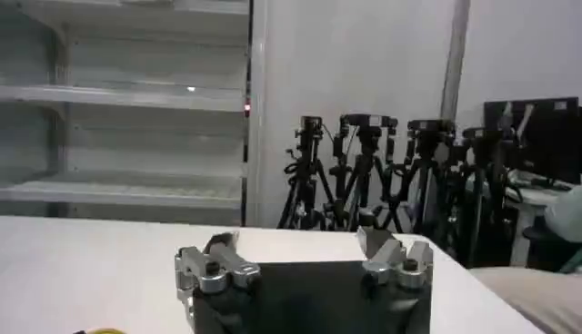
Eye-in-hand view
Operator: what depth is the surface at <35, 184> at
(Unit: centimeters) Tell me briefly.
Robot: Roughly 118 cm.
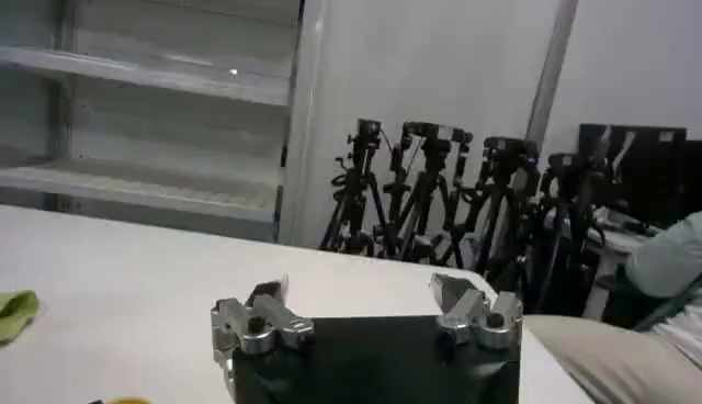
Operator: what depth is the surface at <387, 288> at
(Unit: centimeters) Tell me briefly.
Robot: Roughly 59 cm.
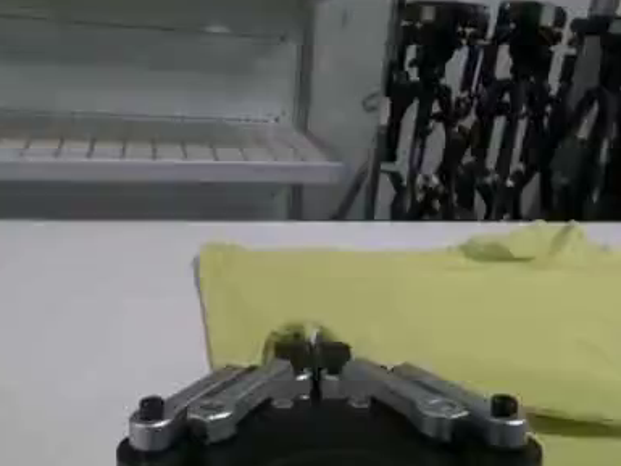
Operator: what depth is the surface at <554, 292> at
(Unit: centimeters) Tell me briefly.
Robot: Roughly 48 cm.
